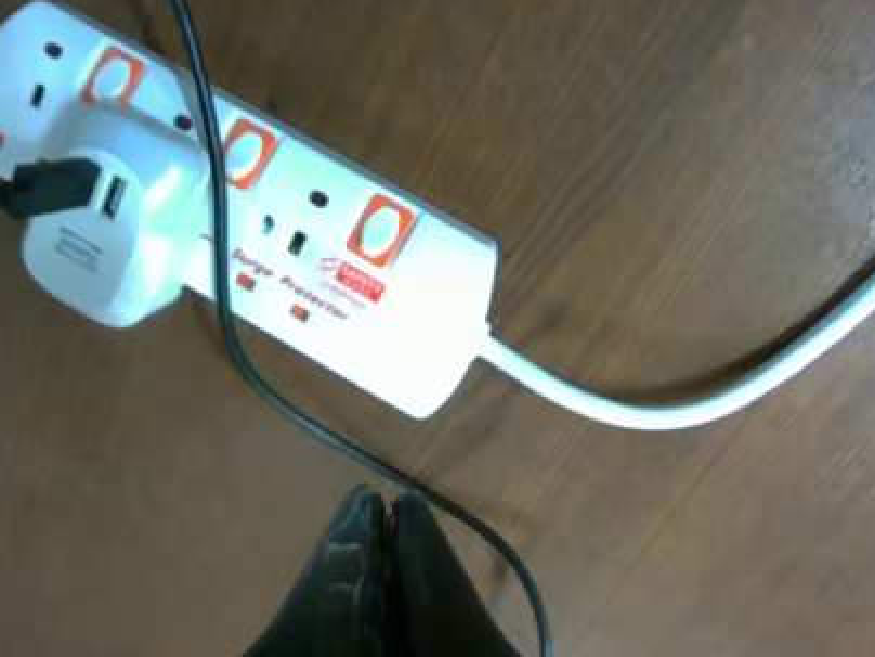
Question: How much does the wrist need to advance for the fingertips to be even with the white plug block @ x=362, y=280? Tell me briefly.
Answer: Around 14.7 cm to go.

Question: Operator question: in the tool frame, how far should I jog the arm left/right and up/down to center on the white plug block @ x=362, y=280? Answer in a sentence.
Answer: Shift 1.1 cm left and 3.5 cm down.

